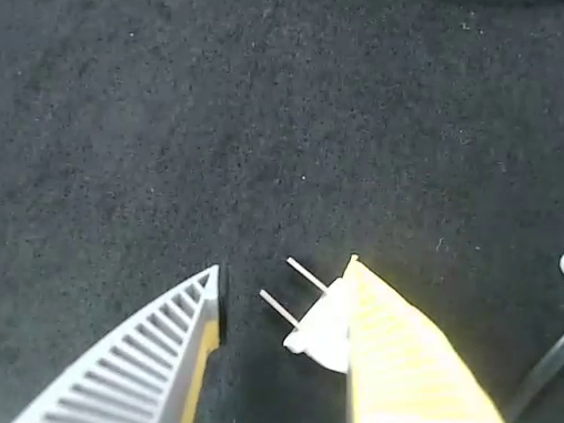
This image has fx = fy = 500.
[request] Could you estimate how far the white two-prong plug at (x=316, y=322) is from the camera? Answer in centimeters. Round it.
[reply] Maybe 14 cm.
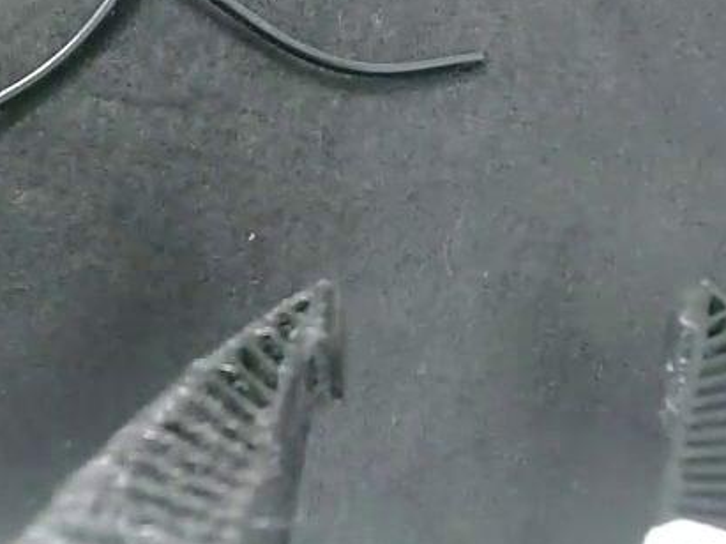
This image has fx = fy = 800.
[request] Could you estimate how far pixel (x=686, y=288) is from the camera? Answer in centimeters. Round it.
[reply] Maybe 20 cm.
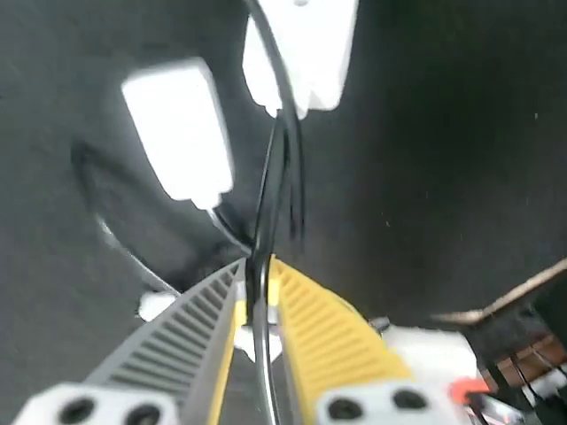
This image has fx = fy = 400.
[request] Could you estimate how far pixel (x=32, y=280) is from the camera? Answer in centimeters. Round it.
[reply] Maybe 21 cm.
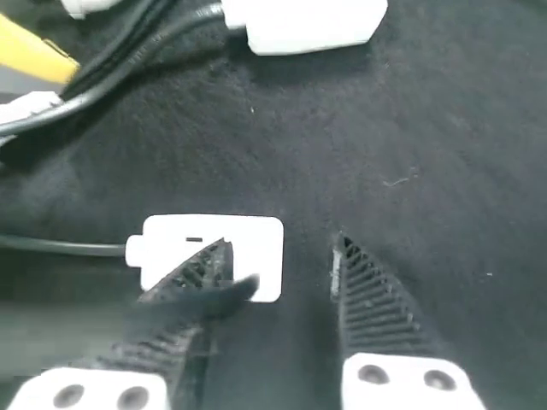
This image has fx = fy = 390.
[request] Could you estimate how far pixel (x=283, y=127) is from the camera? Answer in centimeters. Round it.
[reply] Maybe 15 cm.
